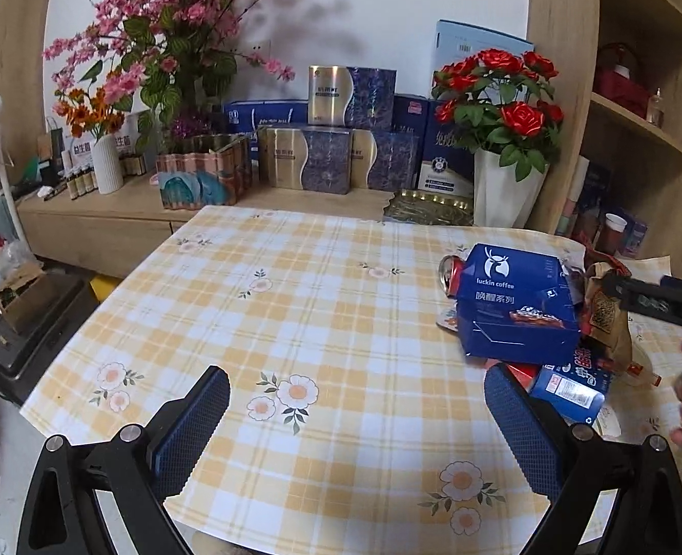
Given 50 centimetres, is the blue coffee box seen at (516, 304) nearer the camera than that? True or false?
True

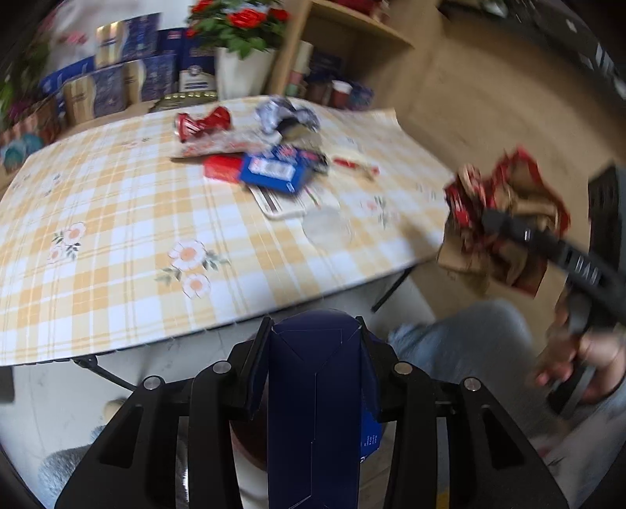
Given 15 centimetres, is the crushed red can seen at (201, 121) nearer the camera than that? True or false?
False

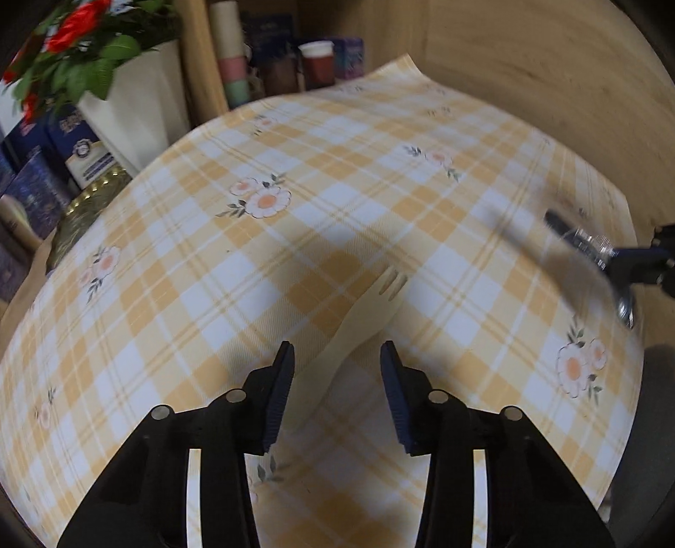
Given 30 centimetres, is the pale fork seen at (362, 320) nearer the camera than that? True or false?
True

